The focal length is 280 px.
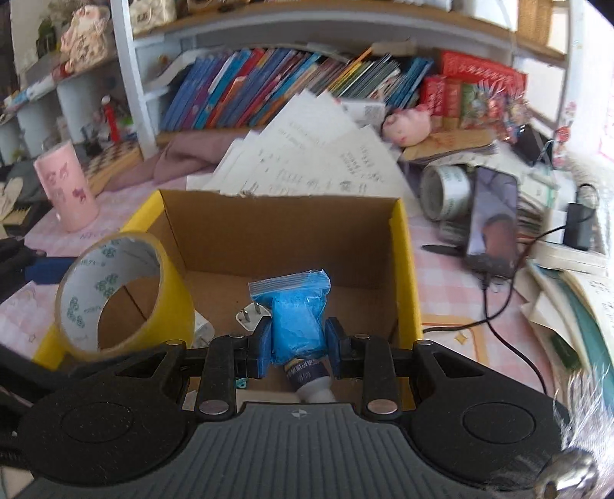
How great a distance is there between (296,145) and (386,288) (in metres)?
0.36

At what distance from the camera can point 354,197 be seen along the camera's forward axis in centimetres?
24.0

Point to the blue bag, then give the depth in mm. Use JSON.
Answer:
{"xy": [297, 319], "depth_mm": 121}

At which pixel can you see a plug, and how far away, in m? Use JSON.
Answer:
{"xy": [250, 317], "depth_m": 0.258}

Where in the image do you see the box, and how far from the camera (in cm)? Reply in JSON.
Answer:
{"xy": [405, 269], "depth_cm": 18.0}

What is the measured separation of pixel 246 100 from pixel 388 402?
0.67 meters

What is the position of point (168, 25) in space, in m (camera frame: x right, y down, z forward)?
(-0.271, -0.484, 0.410)

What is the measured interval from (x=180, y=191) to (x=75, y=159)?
33.6cm

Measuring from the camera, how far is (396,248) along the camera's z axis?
0.685ft

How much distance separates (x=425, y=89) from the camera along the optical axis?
1.560ft

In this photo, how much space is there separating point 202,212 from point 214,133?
34.8 centimetres

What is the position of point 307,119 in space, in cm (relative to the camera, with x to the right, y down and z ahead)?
(2.1, -25.6, 49.9)

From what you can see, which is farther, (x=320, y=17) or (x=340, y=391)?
(x=320, y=17)

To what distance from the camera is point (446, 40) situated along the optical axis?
49.1cm

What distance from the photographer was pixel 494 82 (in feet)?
1.37

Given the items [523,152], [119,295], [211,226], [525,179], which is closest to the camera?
[119,295]

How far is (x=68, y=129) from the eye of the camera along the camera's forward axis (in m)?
0.68

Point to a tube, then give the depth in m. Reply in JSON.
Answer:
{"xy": [307, 378], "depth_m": 0.210}

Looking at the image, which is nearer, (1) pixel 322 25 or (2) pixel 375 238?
(2) pixel 375 238

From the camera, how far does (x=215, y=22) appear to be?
475 mm

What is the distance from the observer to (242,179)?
0.47 metres
